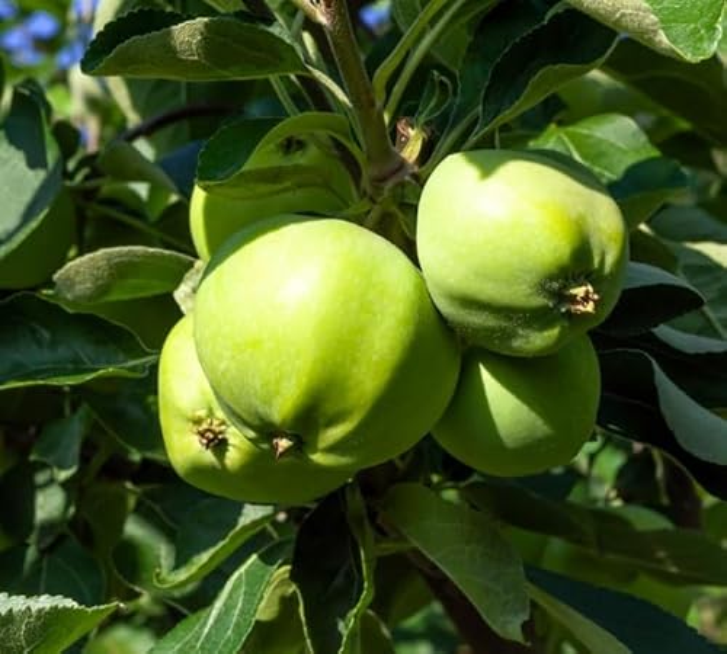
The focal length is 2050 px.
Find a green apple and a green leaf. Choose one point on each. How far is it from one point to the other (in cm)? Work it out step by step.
Green apple: at (323, 342), depth ≈ 52.5 cm
Green leaf: at (189, 48), depth ≈ 56.5 cm
Offset in the image plane ≈ 8.9 cm
Depth offset = 56.5 - 52.5 = 4.0 cm
Total distance = √(offset in the image plane² + depth offset²) = √(8.9² + 4.0²) = 9.8 cm
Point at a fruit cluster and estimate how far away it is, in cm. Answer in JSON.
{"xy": [399, 334], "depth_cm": 53.4}
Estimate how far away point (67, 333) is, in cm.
66.2
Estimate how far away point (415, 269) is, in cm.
55.4
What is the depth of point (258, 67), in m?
0.58
